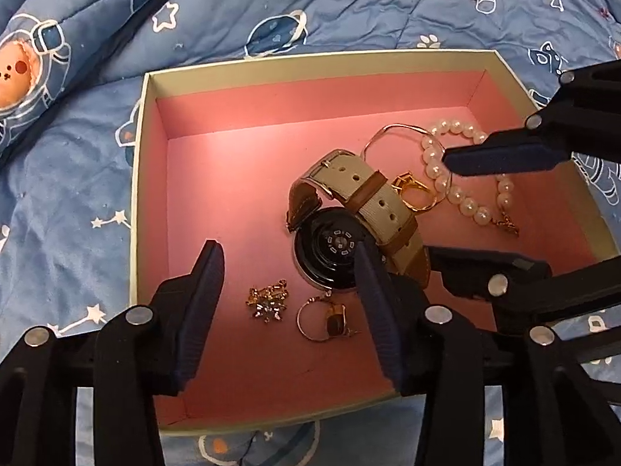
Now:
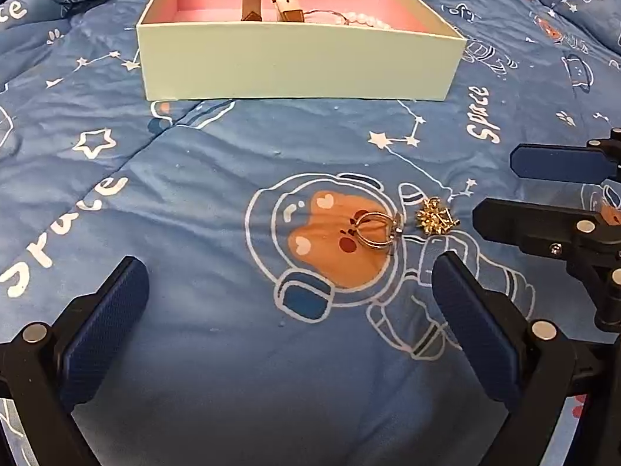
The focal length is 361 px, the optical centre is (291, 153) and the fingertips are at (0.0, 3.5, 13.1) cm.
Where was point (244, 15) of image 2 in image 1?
[294, 210]
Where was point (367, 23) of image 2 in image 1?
[462, 133]
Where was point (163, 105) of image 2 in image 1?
[216, 443]
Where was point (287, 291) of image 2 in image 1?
out of view
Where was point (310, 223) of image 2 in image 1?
out of view
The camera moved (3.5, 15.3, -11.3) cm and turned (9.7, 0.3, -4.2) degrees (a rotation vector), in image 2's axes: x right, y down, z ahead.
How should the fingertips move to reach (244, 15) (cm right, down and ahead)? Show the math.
In image 1: (294, 210)
Lens distortion: small
Corrected for the turn = (294, 210) rotated by (-9.7, -0.3, 4.2) degrees = (286, 275)
Disparity in y = 275 − 15 = 260 px
Pixels from centre = 275 − 153 = 122 px
Depth = (focal length × move down − pixels from centre × move ahead) ÷ disparity = (361 × 15.3 − 122 × (-11.3)) ÷ 260 = (5523.3 − (-1378.6)) ÷ 260 = 6901.9 ÷ 260 = 26.5 cm
Right of the camera ≈ -3.7 cm
Down from the camera ≈ -10.7 cm
Offset = (right, down, depth) − fingertips = (-3.7, -10.7, 26.5) − (0.0, 3.5, 13.1) = (-3.7, -14.2, 13.4) cm
Between the fingers? no
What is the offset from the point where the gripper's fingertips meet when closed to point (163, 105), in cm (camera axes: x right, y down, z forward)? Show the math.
In image 1: (216, 443)
Lens distortion: too large to triangulate
Depth by eye ≈ 19.6 cm
Right of the camera ≈ -7.3 cm
Down from the camera ≈ -2.7 cm
Offset = (right, down, depth) − fingertips = (-7.3, -2.7, 19.6) − (0.0, 3.5, 13.1) = (-7.3, -6.2, 6.5) cm
Between the fingers? no
